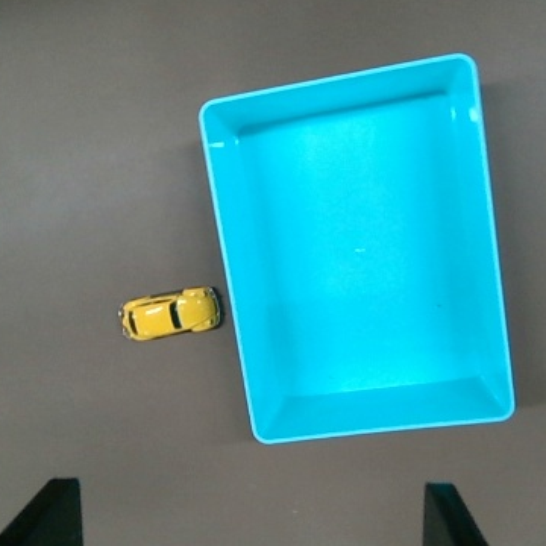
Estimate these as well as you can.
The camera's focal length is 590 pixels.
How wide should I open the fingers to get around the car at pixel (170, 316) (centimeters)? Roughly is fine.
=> 4 cm
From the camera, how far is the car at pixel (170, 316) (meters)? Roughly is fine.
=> 0.61 m
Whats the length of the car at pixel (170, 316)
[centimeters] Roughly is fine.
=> 11 cm
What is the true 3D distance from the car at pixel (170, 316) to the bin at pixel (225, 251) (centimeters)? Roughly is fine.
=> 12 cm
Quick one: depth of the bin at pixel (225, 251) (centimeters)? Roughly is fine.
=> 54 cm
